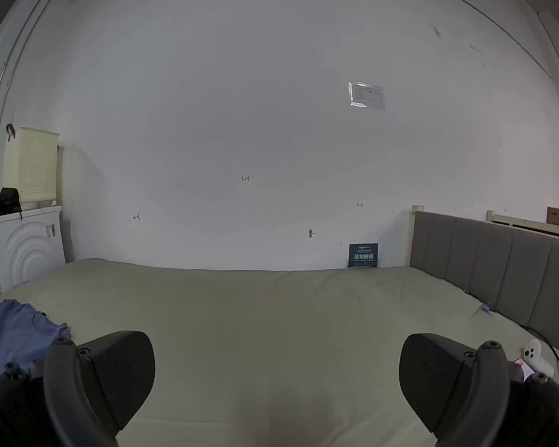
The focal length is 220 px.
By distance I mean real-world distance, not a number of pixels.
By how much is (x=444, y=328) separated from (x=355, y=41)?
5.013 ft

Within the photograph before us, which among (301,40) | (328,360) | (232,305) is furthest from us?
(301,40)

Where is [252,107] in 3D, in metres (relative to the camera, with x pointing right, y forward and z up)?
(-0.138, 1.044, 0.602)

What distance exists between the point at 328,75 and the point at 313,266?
3.524ft

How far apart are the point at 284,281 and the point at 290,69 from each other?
1.10 metres

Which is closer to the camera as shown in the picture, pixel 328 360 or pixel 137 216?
pixel 328 360

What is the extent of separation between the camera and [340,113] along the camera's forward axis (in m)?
1.07

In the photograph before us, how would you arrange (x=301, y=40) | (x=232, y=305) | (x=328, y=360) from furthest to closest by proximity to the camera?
(x=301, y=40) > (x=232, y=305) > (x=328, y=360)

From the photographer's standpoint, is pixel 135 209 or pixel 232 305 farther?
pixel 135 209

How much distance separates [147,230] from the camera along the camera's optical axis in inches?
43.08

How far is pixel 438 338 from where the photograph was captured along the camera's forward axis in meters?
0.06

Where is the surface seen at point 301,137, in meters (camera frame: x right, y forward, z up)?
(0.111, 1.079, 0.444)

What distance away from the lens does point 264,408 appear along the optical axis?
0.31m

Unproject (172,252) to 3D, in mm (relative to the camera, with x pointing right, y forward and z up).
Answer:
(-588, 1116, -161)

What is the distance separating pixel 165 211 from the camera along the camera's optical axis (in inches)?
42.83

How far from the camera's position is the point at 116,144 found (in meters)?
1.02

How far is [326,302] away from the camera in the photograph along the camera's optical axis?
0.73 meters

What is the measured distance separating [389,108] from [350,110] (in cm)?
25.5

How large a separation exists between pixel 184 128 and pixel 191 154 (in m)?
0.16

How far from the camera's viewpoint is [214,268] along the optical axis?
44.74 inches

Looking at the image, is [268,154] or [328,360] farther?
[268,154]

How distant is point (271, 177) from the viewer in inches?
43.21

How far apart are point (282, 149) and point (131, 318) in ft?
3.23
